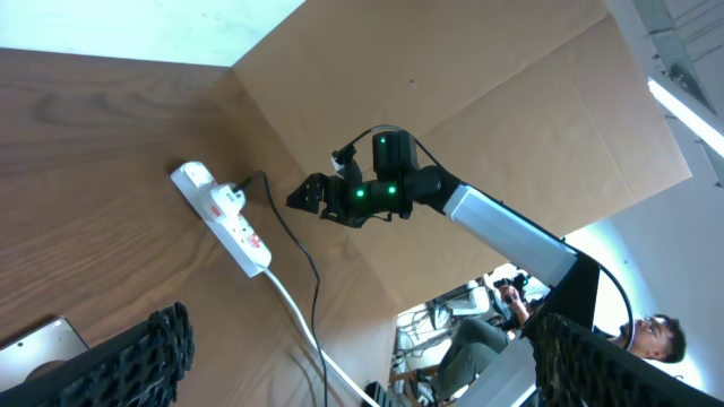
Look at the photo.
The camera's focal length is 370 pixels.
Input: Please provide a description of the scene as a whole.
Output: A wide-angle, tilted view shows a wood-grained tabletop with a white power strip and cables, as well as part of a silver object at the edge. A black and silver robotic arm with small green lights extends over the table in front of a brown cardboard-like panel. A person is seated in the background, and textured black gripper fingers are visible at the bottom of the view.
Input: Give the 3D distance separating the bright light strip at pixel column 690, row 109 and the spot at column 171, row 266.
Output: 329.0cm
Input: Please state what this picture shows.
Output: The picture shows a robotic arm with a black gripper above a wooden surface on which a white power strip with a plug inserted is lying.
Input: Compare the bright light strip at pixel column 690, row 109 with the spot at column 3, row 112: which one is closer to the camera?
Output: The spot at column 3, row 112
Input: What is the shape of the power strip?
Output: The power strip is a long, narrow rectangular block.
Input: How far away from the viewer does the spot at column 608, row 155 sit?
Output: 82.9cm
